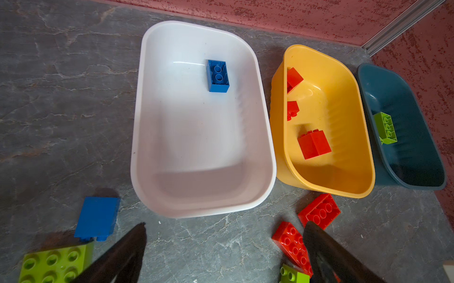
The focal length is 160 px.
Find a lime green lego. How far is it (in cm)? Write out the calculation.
Location: (383, 122)
Opposite edges: (380, 112), (390, 143)
Apparent size = √((390 − 380)² + (143 − 112)²) = 33 px
Actual size ≈ 7.0 cm
Distance from the camera = focal length × actual size / apparent size = 160 × 7.0 / 33 = 33.9 cm
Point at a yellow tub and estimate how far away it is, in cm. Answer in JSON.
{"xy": [339, 172], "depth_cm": 29.2}
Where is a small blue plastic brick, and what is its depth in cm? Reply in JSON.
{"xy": [100, 208], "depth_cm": 17.9}
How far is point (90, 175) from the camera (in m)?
0.199
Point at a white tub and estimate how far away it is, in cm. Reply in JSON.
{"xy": [204, 161], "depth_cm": 24.1}
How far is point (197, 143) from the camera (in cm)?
24.7
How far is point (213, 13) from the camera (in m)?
0.361
